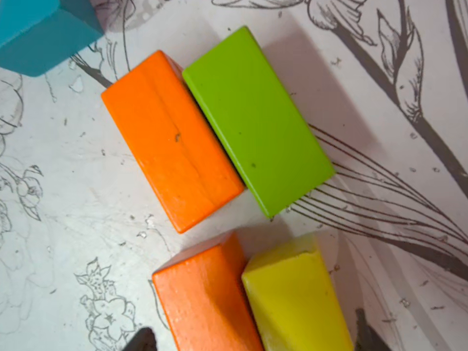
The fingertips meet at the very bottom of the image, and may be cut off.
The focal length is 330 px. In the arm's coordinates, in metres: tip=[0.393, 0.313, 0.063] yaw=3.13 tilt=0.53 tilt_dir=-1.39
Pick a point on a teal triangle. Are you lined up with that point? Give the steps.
Teal triangle: pixel (45, 22)
Where the gripper would land: (263, 310)
Offset right in the image ≈ -0.089 m
Offset up in the image ≈ 0.104 m
Image right, in the arm's axes = (cos(yaw), sin(yaw)) = (cos(3.13), sin(3.13)) = (-1.000, 0.012)
Image up, in the arm's axes = (-sin(yaw), cos(yaw)) = (-0.012, -1.000)
Move = offset right × image right + offset up × image up = -0.089 × (-1.000, 0.012) + 0.104 × (-0.012, -1.000) = (0.088, -0.105) m
Target = tip + move = (0.393, 0.313) + (0.088, -0.105) = (0.481, 0.208) m
Length of the move = √(0.088² + (-0.105)²) = 0.137 m
Lined up (within 0.02 m)? 0.137 ≥ 0.02, so no
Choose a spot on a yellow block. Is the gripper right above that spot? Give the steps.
Yellow block: pixel (285, 278)
Where the gripper would land: (263, 310)
Offset right in the image ≈ 0.008 m
Offset up in the image ≈ 0.011 m
Image right, in the arm's axes = (cos(yaw), sin(yaw)) = (cos(3.13), sin(3.13)) = (-1.000, 0.012)
Image up, in the arm's axes = (-sin(yaw), cos(yaw)) = (-0.012, -1.000)
Move = offset right × image right + offset up × image up = 0.008 × (-1.000, 0.012) + 0.011 × (-0.012, -1.000) = (-0.008, -0.011) m
Target = tip + move = (0.393, 0.313) + (-0.008, -0.011) = (0.385, 0.302) m
Length of the move = √((-0.008)² + (-0.011)²) = 0.014 m
Lined up (within 0.02 m)? 0.014 < 0.02, so yes
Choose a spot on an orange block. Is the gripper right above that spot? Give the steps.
Orange block: pixel (195, 181)
Where the gripper would land: (263, 310)
Offset right in the image ≈ -0.026 m
Offset up in the image ≈ 0.045 m
Image right, in the arm's axes = (cos(yaw), sin(yaw)) = (cos(3.13), sin(3.13)) = (-1.000, 0.012)
Image up, in the arm's axes = (-sin(yaw), cos(yaw)) = (-0.012, -1.000)
Move = offset right × image right + offset up × image up = -0.026 × (-1.000, 0.012) + 0.045 × (-0.012, -1.000) = (0.025, -0.045) m
Target = tip + move = (0.393, 0.313) + (0.025, -0.045) = (0.418, 0.268) m
Length of the move = √(0.025² + (-0.045)²) = 0.051 m
Lined up (within 0.02 m)? 0.051 ≥ 0.02, so no
